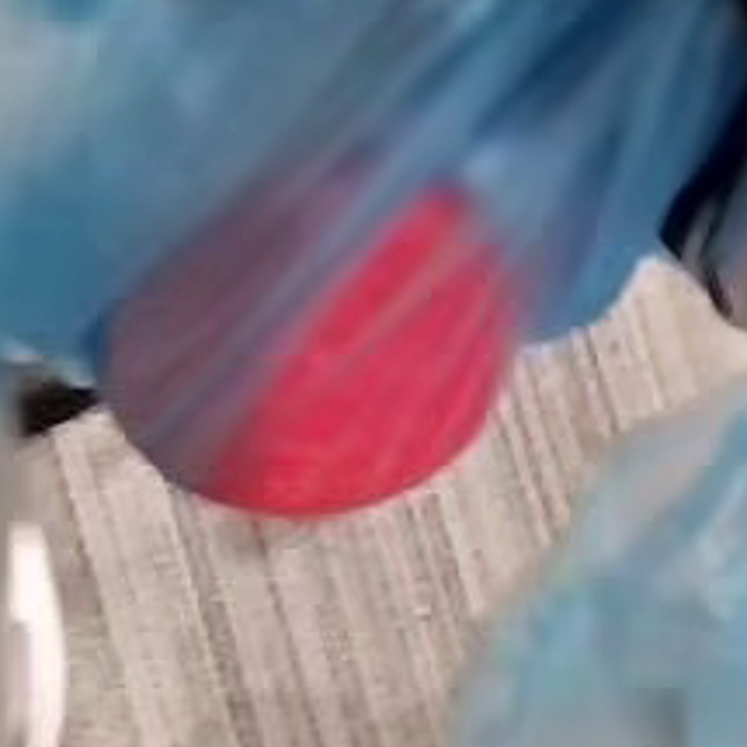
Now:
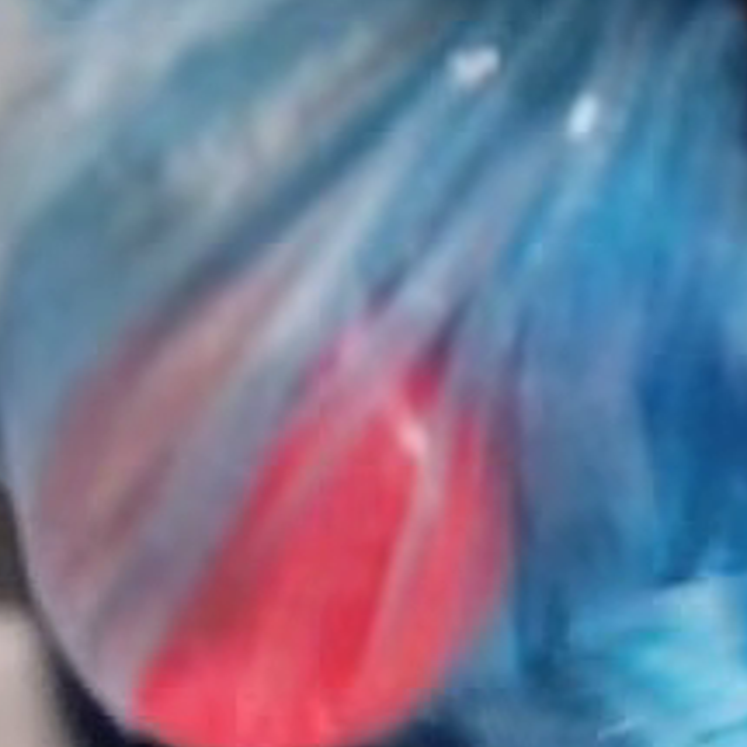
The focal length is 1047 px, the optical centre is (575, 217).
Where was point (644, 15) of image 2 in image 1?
moved
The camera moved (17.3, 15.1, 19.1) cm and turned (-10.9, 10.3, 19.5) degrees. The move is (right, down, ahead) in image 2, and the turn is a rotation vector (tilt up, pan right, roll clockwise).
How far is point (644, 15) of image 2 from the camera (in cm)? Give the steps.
Same point in image 1: it moved, so can't triangulate
Estimated depth ≈ 6.6 cm
